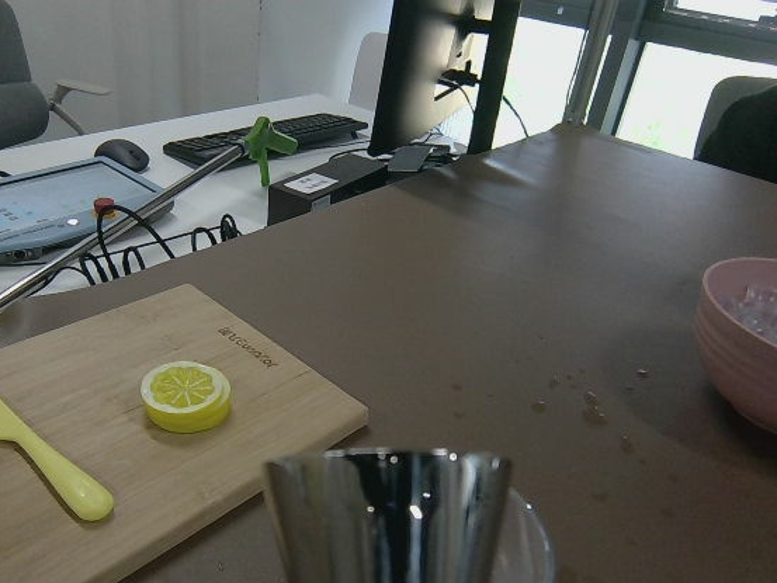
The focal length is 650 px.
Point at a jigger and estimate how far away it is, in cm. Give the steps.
Position in the image: (385, 533)
Edge pixels: (283, 561), (492, 561)
Size in pixels = 492 - 283 = 209 px
Actual size ≈ 4.5 cm
Depth = focal length * actual size / size in pixels = 650 * 4.5 / 209 = 14.0 cm
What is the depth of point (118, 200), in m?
0.991
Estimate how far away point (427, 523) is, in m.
0.133
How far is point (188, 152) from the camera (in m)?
1.226
